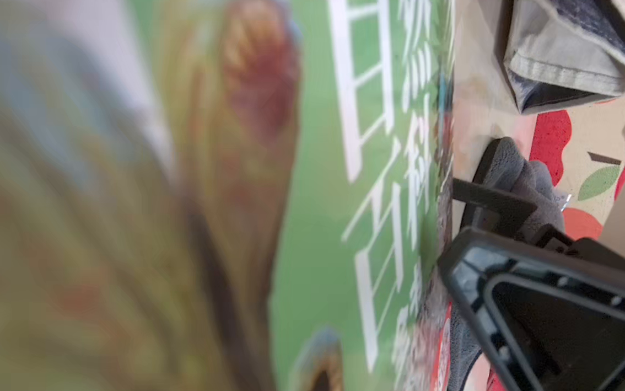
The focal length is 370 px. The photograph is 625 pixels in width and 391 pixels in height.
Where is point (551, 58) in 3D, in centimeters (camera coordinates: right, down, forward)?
(19.0, -10.2, 27.3)

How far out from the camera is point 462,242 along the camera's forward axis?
0.367ft

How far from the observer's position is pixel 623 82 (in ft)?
0.872

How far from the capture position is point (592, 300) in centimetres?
10.5

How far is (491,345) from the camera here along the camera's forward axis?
4.54 inches

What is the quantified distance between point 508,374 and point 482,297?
0.103ft

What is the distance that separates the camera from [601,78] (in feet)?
0.895

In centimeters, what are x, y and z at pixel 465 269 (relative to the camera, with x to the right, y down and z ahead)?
(4.9, 2.2, 11.1)

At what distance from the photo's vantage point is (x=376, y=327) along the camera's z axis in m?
0.097

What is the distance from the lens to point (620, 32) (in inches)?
9.07

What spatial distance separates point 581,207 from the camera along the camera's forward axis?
0.508 metres

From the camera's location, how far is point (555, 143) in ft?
1.757

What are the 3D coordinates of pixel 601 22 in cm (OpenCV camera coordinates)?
(19.5, -11.0, 22.7)
